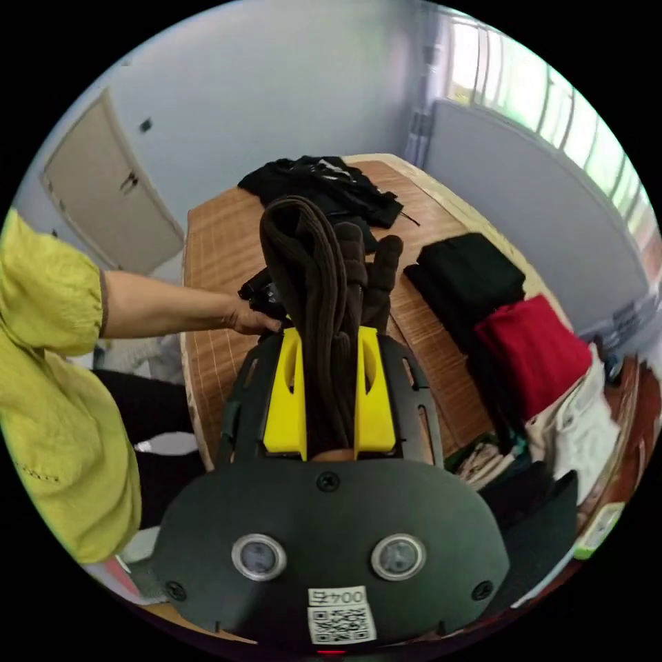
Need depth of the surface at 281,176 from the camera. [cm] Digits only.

54.8

